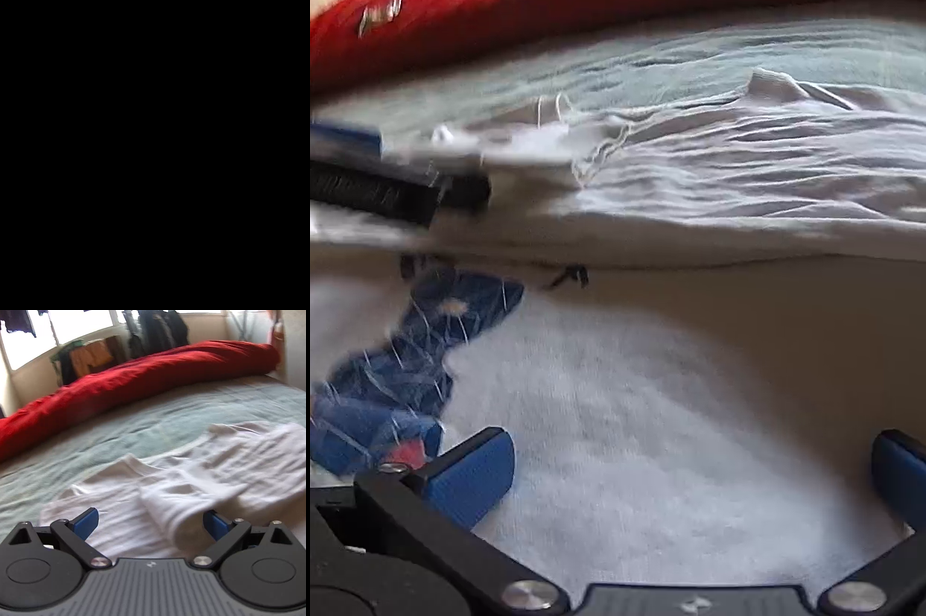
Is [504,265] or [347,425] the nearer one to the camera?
[347,425]

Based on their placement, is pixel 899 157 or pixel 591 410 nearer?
pixel 591 410

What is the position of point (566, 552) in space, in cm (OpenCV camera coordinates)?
(-1.5, 6.3, 13.4)

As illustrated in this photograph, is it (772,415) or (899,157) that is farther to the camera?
(899,157)

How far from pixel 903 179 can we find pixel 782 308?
67mm

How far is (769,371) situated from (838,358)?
0.021m

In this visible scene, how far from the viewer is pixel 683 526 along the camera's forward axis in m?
0.131

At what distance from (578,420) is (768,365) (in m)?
0.060

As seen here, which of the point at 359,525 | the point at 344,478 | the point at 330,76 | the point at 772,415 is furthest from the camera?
the point at 330,76

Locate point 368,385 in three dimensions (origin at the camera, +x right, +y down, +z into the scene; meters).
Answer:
(-0.102, 0.031, 0.209)

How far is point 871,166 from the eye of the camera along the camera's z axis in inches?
7.92

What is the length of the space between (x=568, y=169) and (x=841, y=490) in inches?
6.75

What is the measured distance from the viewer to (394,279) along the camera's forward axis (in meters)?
0.268

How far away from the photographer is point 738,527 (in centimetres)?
12.6

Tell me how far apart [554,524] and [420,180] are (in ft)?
0.437

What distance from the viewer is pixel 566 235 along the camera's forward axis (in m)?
0.227

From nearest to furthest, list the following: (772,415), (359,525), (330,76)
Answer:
(359,525) < (772,415) < (330,76)

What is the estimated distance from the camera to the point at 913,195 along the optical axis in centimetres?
17.0

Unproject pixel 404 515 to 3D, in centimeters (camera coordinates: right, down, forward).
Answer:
(-3.4, 3.2, 7.7)

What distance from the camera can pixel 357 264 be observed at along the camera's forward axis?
297mm

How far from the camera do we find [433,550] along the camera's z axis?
0.227 ft

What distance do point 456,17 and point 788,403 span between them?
820mm

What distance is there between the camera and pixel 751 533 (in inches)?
4.88
